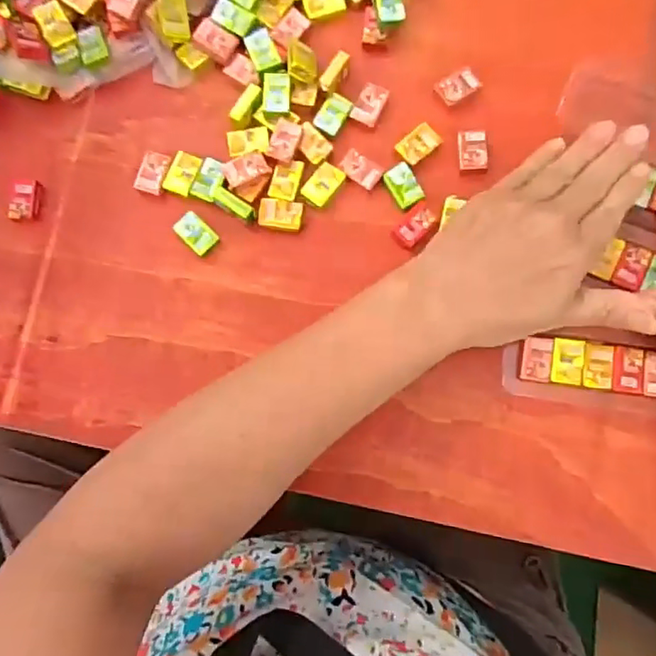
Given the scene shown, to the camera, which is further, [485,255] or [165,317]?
[165,317]

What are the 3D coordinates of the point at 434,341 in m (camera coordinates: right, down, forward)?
(0.053, 0.007, 0.287)

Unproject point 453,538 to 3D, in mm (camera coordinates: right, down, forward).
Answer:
(94, 160, 433)

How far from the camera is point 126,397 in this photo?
0.33m

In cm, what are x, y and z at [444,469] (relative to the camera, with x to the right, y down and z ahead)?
(6.7, 8.2, 33.1)

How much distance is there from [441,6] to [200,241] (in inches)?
8.48

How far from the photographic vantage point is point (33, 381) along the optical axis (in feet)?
1.10

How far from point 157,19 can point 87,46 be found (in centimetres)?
4.6

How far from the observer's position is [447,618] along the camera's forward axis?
0.36m

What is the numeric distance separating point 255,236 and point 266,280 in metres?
0.03

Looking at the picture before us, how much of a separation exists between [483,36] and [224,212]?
0.20 m

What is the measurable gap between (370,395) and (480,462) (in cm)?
9.5

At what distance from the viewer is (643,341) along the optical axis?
334 millimetres

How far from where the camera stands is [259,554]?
0.41m

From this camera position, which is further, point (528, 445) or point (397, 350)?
point (528, 445)

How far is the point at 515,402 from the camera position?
33.6 centimetres

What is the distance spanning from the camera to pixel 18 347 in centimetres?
33.8

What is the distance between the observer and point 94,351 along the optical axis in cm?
34.1

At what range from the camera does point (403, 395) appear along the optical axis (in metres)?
0.33

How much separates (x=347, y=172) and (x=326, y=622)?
27.4 centimetres
